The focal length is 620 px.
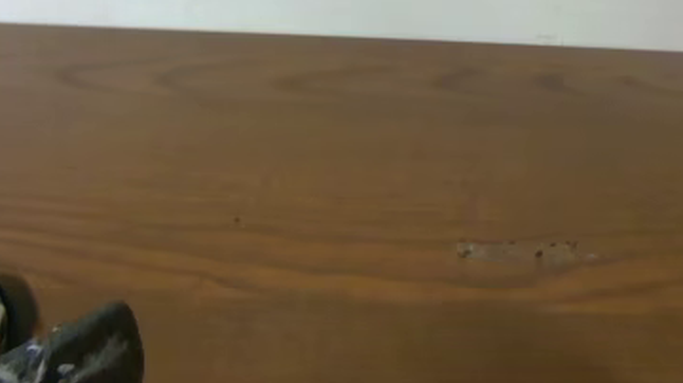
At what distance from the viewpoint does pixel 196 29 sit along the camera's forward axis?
2.069ft

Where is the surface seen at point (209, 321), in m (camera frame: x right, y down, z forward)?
(-0.064, 0.064, 0.326)

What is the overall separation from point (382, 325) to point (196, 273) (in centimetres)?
10.8

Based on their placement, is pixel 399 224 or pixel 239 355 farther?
pixel 399 224

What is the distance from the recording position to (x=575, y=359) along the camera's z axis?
0.949 ft

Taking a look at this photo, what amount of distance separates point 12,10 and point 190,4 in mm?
183

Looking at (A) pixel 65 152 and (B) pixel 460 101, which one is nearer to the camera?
(A) pixel 65 152

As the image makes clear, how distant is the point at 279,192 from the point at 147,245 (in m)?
0.084

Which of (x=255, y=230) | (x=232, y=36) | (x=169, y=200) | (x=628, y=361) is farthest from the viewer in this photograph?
(x=232, y=36)

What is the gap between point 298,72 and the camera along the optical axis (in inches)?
21.48

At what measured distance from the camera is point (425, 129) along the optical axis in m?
0.464

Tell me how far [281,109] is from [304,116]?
0.071ft

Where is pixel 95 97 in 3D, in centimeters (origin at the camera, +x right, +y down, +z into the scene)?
(-19.3, -7.6, 52.1)

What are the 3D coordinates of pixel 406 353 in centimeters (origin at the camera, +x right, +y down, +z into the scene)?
(3.2, 7.7, 30.1)

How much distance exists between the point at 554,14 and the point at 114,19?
1.424ft

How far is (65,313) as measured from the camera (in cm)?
33.7

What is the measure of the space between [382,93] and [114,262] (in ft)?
0.807

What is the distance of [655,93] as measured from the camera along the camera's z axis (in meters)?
0.494

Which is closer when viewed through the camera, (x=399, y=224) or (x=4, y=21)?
(x=399, y=224)

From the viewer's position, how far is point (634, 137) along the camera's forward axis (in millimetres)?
441

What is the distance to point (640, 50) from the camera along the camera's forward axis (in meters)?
0.563

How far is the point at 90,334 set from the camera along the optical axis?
0.091m

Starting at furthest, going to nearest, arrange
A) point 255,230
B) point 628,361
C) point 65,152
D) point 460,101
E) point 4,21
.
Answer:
point 4,21 → point 460,101 → point 65,152 → point 255,230 → point 628,361
